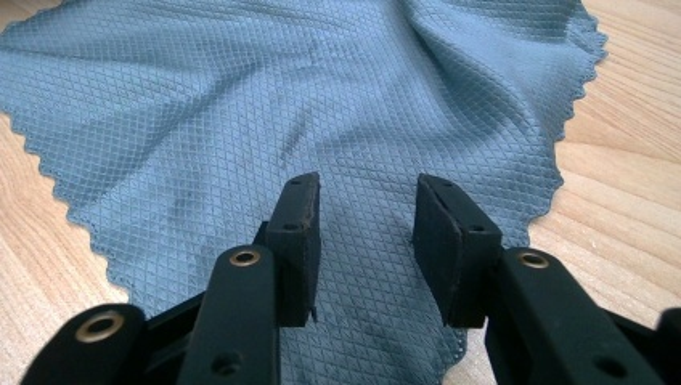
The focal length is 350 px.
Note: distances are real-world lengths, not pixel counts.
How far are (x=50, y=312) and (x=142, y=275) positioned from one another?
26mm

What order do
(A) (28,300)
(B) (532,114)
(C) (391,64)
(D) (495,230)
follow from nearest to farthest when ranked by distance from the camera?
1. (D) (495,230)
2. (A) (28,300)
3. (B) (532,114)
4. (C) (391,64)

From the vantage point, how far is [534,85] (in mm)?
146

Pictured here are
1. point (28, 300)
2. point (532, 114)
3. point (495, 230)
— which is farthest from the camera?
point (532, 114)

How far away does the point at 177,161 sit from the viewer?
0.416 feet

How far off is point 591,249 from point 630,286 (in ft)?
0.046

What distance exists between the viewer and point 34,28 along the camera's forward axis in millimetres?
165

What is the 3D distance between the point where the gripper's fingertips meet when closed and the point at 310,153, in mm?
34

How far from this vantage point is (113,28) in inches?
6.50

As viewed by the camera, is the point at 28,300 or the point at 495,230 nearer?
the point at 495,230

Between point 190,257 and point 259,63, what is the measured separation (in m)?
0.088

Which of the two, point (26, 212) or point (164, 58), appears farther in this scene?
point (164, 58)

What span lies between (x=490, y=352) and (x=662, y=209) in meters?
0.098

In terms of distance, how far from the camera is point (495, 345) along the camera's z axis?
0.067 m

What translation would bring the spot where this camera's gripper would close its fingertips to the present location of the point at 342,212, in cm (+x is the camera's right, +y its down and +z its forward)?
(-0.8, -0.2, 0.4)

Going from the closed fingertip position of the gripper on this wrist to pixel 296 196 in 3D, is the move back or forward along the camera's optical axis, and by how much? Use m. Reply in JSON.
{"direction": "back", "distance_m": 0.026}

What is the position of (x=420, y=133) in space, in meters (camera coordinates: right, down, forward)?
(0.031, -0.023, 0.133)

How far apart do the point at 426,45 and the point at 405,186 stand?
0.081 m

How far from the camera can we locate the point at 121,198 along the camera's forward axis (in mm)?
119

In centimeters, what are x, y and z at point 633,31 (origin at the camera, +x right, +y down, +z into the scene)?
(14.2, -7.8, 16.7)

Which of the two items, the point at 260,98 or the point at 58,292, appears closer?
the point at 58,292

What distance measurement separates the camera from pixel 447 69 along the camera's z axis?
148mm

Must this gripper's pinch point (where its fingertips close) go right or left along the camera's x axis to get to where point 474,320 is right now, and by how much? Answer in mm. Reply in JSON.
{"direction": "right", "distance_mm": 20}

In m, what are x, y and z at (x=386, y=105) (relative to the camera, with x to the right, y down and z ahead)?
(0.019, -0.036, 0.141)

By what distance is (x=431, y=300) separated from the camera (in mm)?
92

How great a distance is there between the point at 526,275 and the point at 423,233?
30mm

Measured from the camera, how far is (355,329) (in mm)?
89
